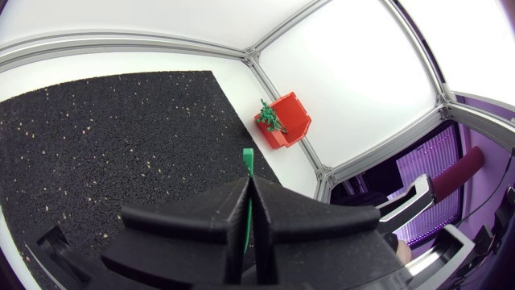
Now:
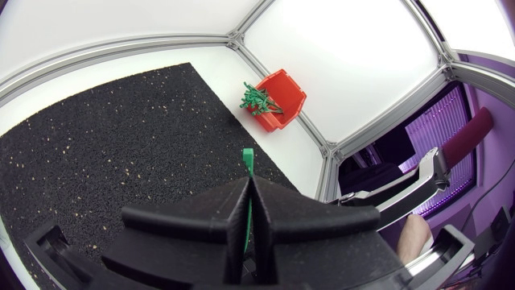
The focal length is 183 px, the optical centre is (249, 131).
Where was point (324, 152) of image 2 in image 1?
[319, 175]
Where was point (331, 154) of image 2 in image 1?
[325, 177]
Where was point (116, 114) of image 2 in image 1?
[141, 106]
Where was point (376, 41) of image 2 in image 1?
[382, 77]
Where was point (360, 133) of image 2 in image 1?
[355, 161]
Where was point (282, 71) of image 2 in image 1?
[292, 94]
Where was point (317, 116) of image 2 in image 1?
[317, 140]
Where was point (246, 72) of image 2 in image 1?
[258, 90]
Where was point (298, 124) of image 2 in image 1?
[299, 146]
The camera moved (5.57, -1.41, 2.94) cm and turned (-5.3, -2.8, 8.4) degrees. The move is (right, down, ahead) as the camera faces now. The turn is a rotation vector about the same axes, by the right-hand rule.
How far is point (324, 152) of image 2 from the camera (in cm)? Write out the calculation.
In image 1: (319, 175)
Lens distortion: small
With the camera's turn undone = (319, 175) rotated by (5.3, 2.8, -8.4) degrees = (333, 147)
Parallax in x = 333 − 324 = 9 px, too small to triangulate
Depth ≈ 78.3 cm
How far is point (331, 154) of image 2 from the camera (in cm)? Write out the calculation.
In image 1: (325, 177)
Lens distortion: too large to triangulate
Depth ≈ 75.8 cm
